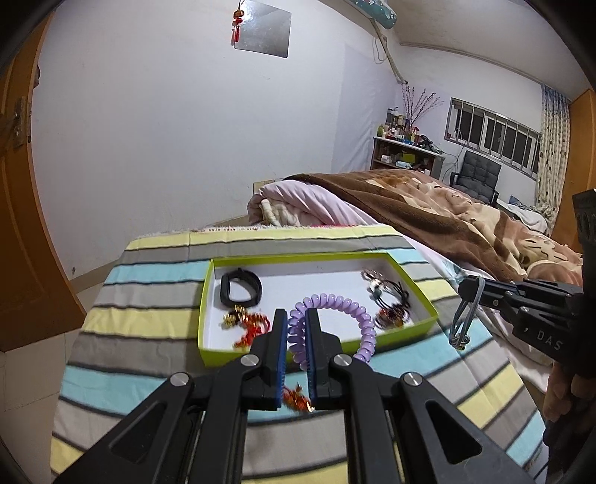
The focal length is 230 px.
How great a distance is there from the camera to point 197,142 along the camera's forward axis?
3.394 feet

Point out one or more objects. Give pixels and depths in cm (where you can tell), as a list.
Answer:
- purple coil bracelet [349,316]
- lime-green tray [409,336]: 24.3 cm
- black band [240,289]
- hair tie [462,324]

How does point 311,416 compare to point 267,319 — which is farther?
point 267,319

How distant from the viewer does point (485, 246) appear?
0.576m

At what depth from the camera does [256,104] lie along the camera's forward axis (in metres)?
1.139

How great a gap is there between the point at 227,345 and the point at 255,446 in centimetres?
11.4

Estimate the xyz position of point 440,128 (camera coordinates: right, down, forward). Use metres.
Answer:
(1.630, -1.432, 1.882)

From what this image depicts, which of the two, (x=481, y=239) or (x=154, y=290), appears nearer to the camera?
(x=154, y=290)

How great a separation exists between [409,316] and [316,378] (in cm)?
26.7

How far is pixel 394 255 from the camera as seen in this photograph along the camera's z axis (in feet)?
1.332

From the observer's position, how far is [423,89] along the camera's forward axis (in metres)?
1.787

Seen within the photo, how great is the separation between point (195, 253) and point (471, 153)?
263.0 cm

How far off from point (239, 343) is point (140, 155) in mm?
1105

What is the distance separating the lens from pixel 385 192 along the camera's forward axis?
0.754m

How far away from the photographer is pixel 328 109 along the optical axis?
5.006 feet

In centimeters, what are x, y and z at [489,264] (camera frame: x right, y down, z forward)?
(58.7, 2.4, 50.4)

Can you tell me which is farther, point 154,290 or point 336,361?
point 154,290

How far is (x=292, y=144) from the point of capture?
1474mm
